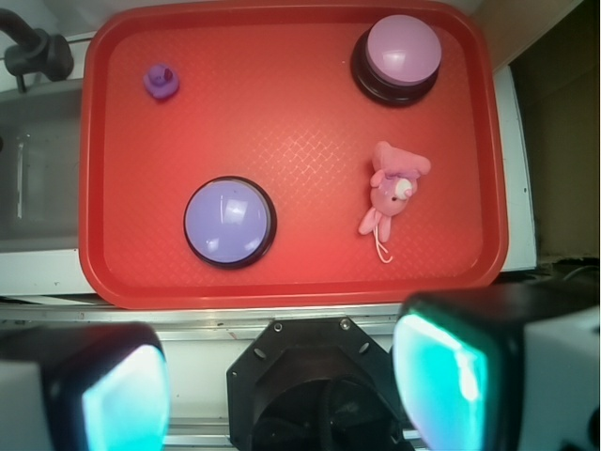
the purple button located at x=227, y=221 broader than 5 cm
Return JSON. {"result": true}
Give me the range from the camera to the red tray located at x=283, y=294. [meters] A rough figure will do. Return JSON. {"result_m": 0.28}
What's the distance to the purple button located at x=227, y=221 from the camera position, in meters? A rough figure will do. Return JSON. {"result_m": 0.27}
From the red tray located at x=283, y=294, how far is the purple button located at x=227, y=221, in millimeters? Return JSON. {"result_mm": 83}
